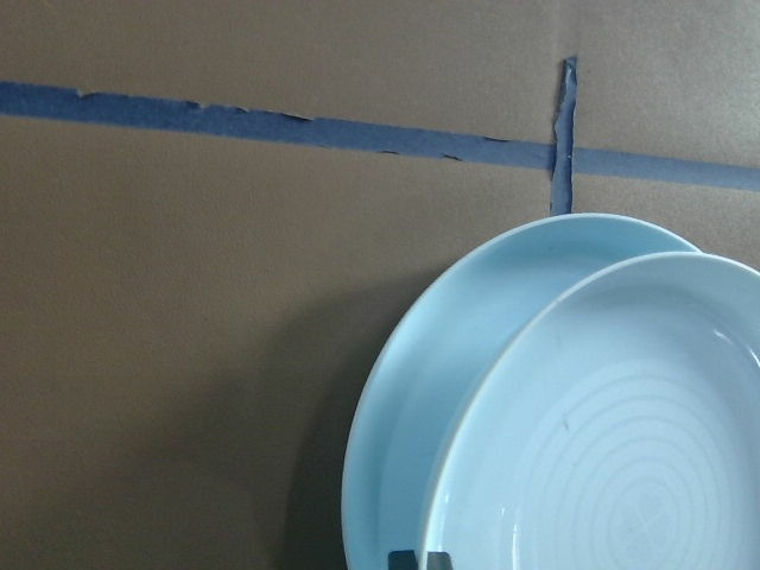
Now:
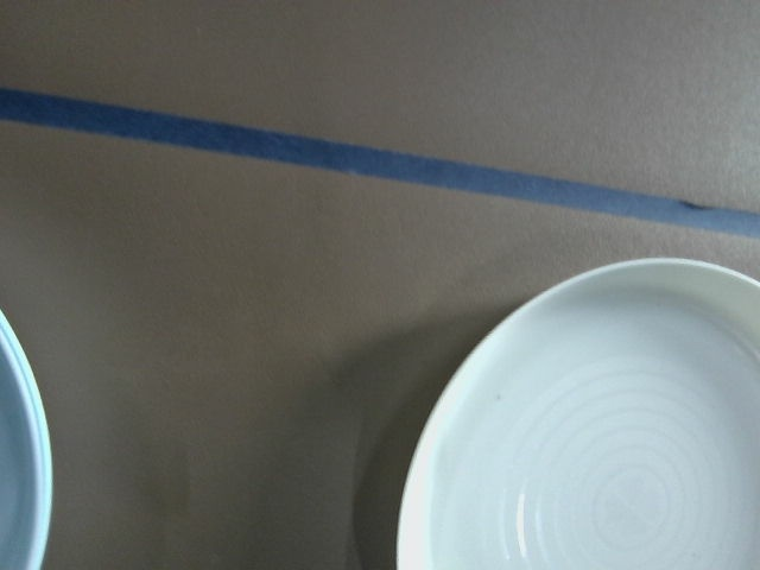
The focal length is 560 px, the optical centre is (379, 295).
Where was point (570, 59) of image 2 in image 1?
out of view
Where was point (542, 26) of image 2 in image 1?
out of view
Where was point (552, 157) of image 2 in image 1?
out of view
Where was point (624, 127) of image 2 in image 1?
out of view
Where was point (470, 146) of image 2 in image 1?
out of view
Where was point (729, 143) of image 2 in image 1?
out of view
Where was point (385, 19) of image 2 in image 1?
out of view
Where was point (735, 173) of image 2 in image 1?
out of view
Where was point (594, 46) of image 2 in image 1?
out of view
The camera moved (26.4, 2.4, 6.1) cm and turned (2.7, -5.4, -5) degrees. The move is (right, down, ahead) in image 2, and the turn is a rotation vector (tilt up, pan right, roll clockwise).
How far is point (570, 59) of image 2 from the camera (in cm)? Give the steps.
Same point in image 1: out of view, so can't triangulate
Depth by eye ≈ 21.9 cm
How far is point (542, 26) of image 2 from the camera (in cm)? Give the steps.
Same point in image 1: out of view, so can't triangulate
Depth by eye ≈ 21.6 cm
